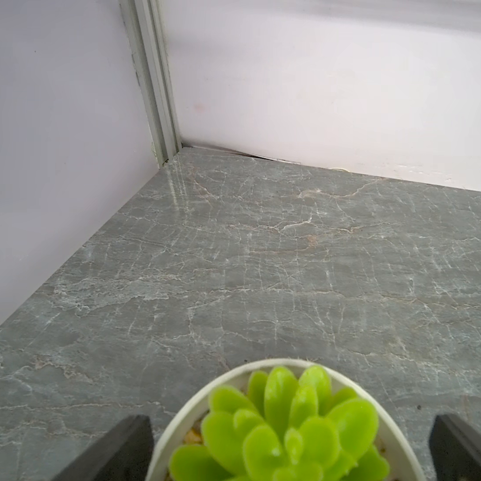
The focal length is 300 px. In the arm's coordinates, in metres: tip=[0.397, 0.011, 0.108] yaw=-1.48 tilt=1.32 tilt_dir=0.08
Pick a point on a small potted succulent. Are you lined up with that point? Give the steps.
Small potted succulent: pixel (285, 454)
Spot straight below the gripper: (285, 430)
Gap right in the picture ≈ -0.001 m
Gap up in the picture ≈ -0.012 m
Picture right, in the arm's axes = (cos(yaw), sin(yaw)) = (cos(-1.48), sin(-1.48)) = (0.091, -0.996)
Picture up, in the arm's axes = (-sin(yaw), cos(yaw)) = (0.996, 0.091)
Move = gap right · picture right + gap up · picture up = -0.001 · (0.091, -0.996) + (-0.012) · (0.996, 0.091) = (-0.012, 0.000) m
Target = tip + move = (0.397, 0.011) + (-0.012, 0.000) = (0.385, 0.011) m
Length of the move = √((-0.012)² + 0.000²) = 0.012 m
Lined up (within 0.02 m)? 0.012 < 0.02, so yes
